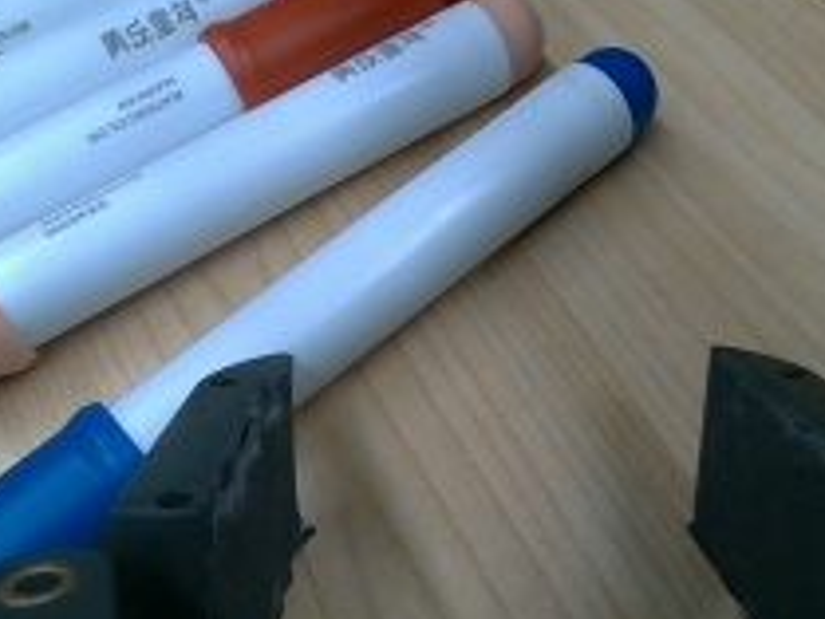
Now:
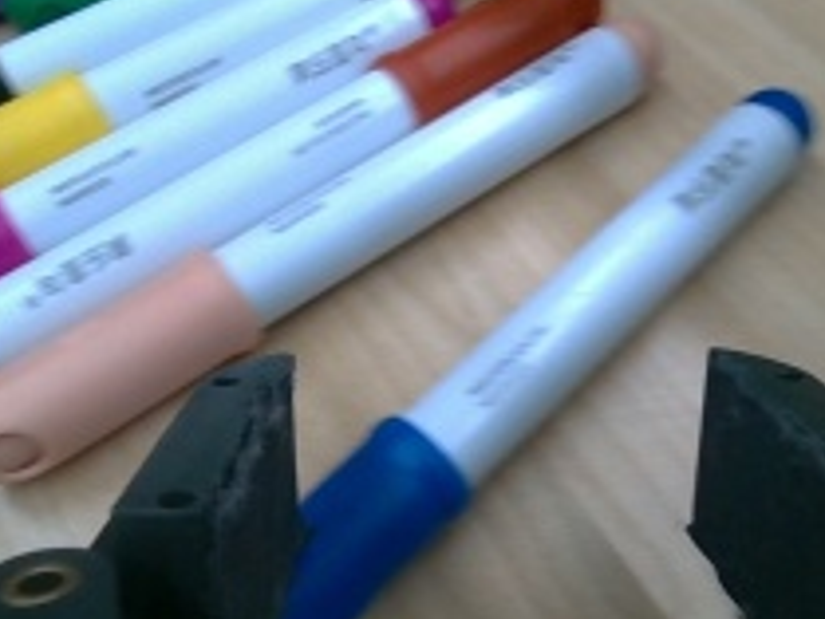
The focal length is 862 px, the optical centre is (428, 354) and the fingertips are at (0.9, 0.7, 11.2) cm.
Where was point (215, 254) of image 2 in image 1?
out of view
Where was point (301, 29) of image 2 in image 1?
out of view
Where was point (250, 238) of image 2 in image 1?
[20, 240]
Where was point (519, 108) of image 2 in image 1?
[357, 93]
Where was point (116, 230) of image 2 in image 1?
out of view
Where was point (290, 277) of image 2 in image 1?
[66, 288]
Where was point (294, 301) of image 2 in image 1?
[75, 315]
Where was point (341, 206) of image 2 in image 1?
[130, 206]
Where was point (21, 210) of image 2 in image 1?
out of view
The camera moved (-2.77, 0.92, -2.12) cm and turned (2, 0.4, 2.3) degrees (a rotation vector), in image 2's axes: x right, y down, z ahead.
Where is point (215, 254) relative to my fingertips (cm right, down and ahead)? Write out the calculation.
Same point in image 1: out of view, so can't triangulate
Depth by eye ~ 13.3 cm
Right of the camera = (x - centre x) * depth / focal length = (215 - 428) * 13.3 / 862 = -3.3 cm
Down from the camera = (y - centre y) * depth / focal length = (254 - 354) * 13.3 / 862 = -1.5 cm
From the fingertips = (right, down, depth) - fingertips = (-3.3, -1.5, 13.3) - (0.9, 0.7, 11.2) = (-4.2, -2.2, 2.1) cm
Between the fingers? no
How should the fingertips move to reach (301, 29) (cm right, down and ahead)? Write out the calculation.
Same point in image 1: out of view, so can't triangulate
Depth by eye ~ 16.0 cm
Right of the camera = (x - centre x) * depth / focal length = (301 - 428) * 16.0 / 862 = -2.4 cm
Down from the camera = (y - centre y) * depth / focal length = (29 - 354) * 16.0 / 862 = -6.0 cm
From the fingertips = (right, down, depth) - fingertips = (-2.4, -6.0, 16.0) - (0.9, 0.7, 11.2) = (-3.3, -6.7, 4.8) cm
Between the fingers? no
